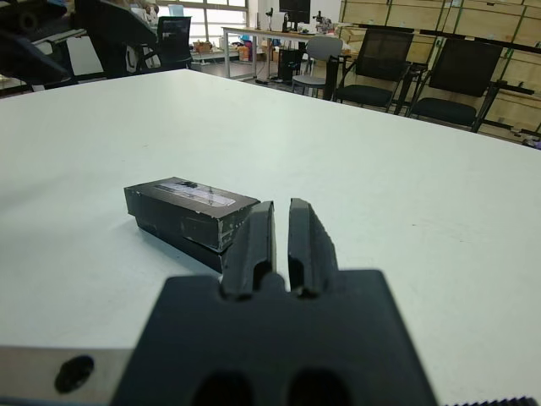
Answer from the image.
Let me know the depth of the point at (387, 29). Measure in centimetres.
About 218 centimetres
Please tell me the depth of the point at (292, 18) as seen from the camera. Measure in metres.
About 3.14 metres
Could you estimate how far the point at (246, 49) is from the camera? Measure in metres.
About 3.80 metres
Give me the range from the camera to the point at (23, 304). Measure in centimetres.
About 17 centimetres
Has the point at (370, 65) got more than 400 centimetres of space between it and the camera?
No
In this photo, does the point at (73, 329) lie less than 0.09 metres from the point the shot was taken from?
No
